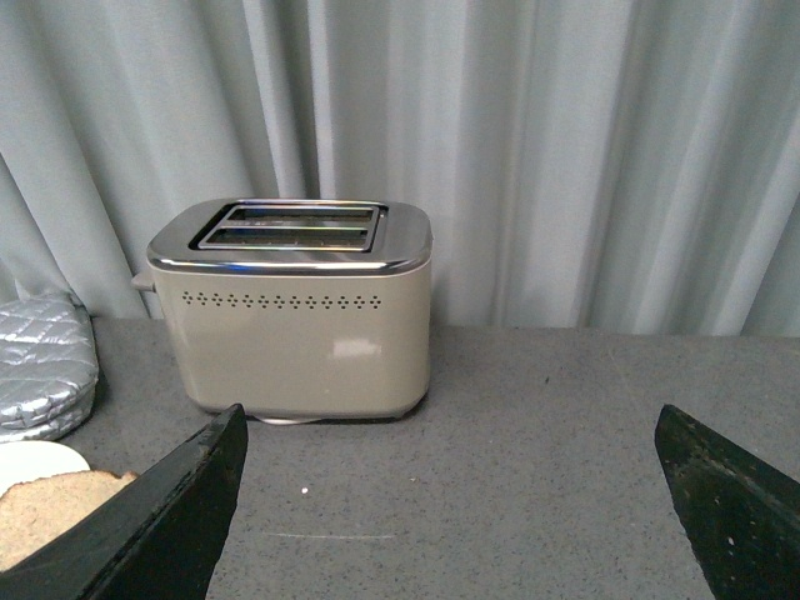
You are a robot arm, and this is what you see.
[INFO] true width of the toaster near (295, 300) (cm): 23.6
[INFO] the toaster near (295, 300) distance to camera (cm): 41.7
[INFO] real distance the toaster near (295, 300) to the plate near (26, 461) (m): 0.292
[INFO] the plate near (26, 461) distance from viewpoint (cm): 44.7
